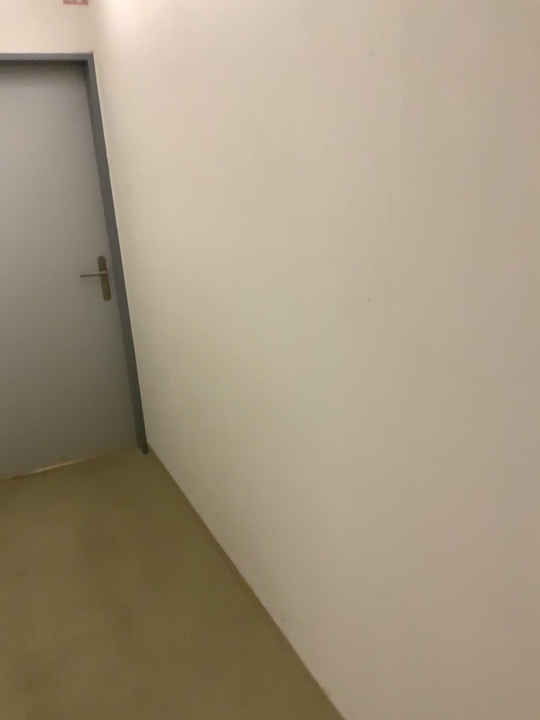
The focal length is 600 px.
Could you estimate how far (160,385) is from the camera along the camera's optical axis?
2.83 m

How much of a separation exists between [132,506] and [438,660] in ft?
6.31

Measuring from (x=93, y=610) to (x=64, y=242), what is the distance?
1757mm

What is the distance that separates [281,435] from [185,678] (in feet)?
2.78

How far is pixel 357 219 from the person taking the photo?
113 centimetres

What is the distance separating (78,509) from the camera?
9.21ft

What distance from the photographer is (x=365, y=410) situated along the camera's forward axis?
3.99 feet

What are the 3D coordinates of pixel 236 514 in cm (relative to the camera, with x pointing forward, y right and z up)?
(209, -11, -56)

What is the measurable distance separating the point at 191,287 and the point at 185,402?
0.54 metres

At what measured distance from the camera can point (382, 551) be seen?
4.12 ft

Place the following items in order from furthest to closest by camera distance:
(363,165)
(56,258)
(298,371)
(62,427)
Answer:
(62,427) > (56,258) > (298,371) > (363,165)

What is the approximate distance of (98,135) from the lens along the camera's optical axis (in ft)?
9.58

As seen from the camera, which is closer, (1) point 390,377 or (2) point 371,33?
(2) point 371,33

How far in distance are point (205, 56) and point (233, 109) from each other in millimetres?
229

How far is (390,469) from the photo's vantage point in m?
1.17

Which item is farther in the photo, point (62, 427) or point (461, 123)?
point (62, 427)

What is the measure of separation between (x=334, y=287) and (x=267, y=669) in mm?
1260

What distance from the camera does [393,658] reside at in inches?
50.5

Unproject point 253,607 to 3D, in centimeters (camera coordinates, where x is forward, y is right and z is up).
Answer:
(207, -5, -88)

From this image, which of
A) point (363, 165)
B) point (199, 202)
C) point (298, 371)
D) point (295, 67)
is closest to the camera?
point (363, 165)

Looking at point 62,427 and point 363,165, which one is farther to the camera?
point 62,427

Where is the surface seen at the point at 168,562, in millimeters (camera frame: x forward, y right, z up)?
(2369, -394, -829)

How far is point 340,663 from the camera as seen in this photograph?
1547 millimetres
